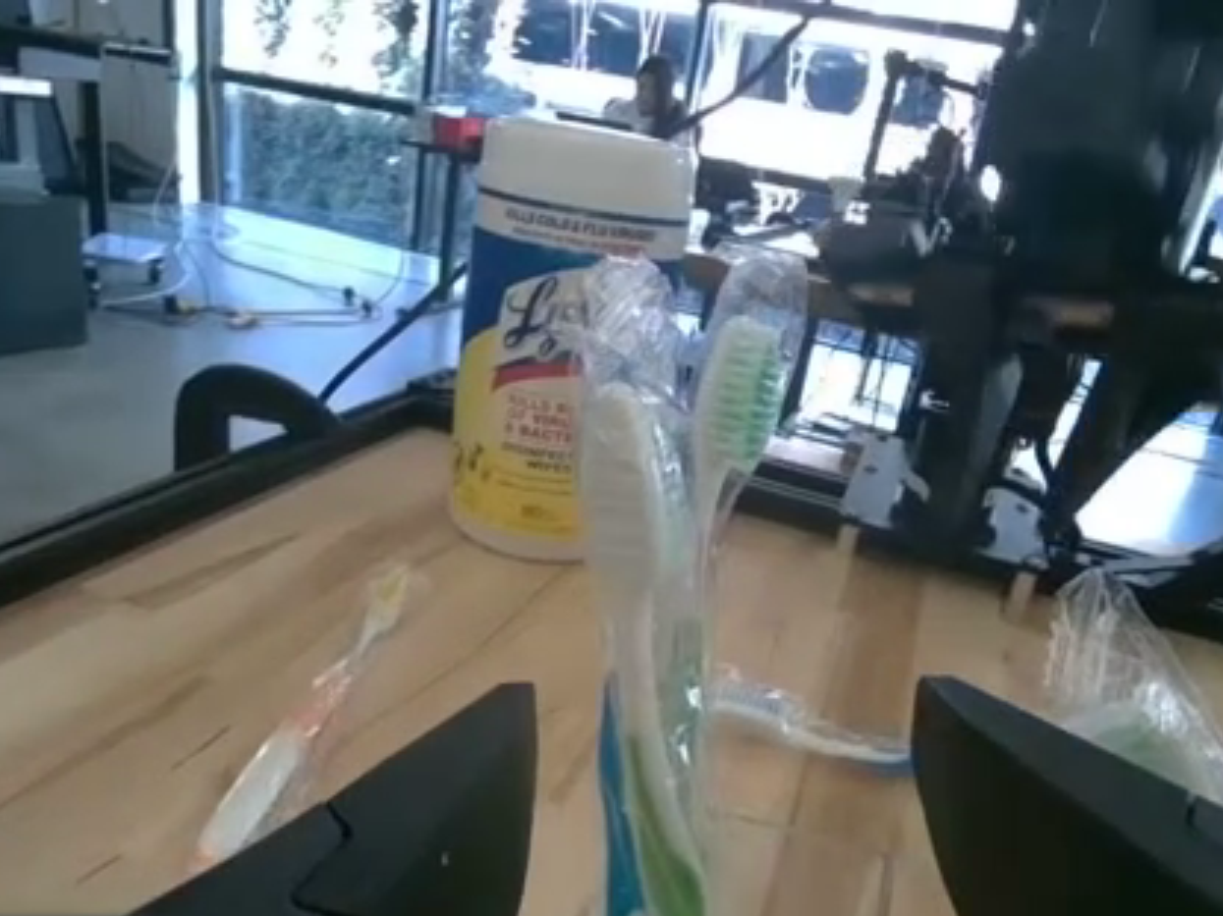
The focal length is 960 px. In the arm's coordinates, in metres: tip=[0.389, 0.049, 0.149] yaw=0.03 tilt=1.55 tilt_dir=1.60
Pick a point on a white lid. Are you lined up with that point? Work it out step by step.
White lid: pixel (573, 163)
Where the gripper would land, going straight down: below the picture
Gap right in the picture ≈ -0.056 m
Gap up in the picture ≈ 0.369 m
Picture right, in the arm's axes = (cos(yaw), sin(yaw)) = (cos(0.03), sin(0.03)) = (1.000, 0.030)
Picture up, in the arm's axes = (-sin(yaw), cos(yaw)) = (-0.030, 1.000)
Move = gap right * picture right + gap up * picture up = -0.056 * (1.000, 0.030) + 0.369 * (-0.030, 1.000) = (-0.067, 0.367) m
Goal = tip + move = (0.389, 0.049) + (-0.067, 0.367) = (0.322, 0.416) m
Length of the move = sqrt((-0.067)^2 + 0.367^2) = 0.373 m
Lined up (within 0.02 m)? 0.373 >= 0.02, so no
